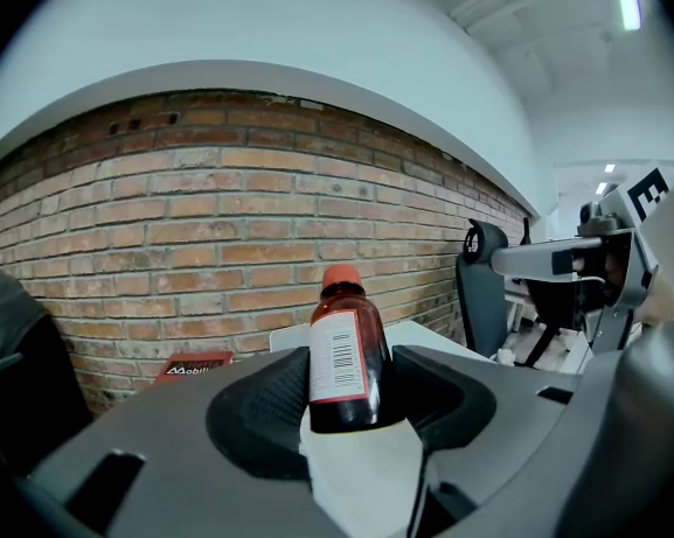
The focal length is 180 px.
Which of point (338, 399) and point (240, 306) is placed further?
point (240, 306)

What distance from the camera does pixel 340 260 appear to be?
0.48m

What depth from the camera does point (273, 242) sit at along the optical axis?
407 millimetres

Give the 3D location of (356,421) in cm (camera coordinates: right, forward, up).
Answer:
(0.8, 6.5, -6.9)

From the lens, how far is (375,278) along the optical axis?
538mm

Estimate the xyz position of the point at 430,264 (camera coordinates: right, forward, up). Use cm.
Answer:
(36.4, 63.3, 1.7)

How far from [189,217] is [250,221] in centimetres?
14.0

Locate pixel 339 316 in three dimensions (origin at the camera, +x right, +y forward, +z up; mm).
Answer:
(1, 89, -25)

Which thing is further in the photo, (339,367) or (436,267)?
(436,267)

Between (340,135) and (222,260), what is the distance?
449mm

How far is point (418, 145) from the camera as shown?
0.53 meters

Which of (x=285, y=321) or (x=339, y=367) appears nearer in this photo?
(x=339, y=367)

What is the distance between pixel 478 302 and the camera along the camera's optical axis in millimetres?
505

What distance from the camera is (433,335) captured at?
49.8 centimetres

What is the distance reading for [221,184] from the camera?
339mm

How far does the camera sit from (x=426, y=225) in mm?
597

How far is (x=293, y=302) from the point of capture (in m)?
0.45

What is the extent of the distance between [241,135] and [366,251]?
0.45 meters

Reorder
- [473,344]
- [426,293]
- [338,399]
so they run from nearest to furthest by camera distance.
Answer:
[338,399], [473,344], [426,293]

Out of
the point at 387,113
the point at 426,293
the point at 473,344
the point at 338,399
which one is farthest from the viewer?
the point at 426,293

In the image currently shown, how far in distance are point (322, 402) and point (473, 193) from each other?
1.06 metres

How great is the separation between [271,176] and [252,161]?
0.06 metres

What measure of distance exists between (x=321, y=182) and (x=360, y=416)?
1.535 ft
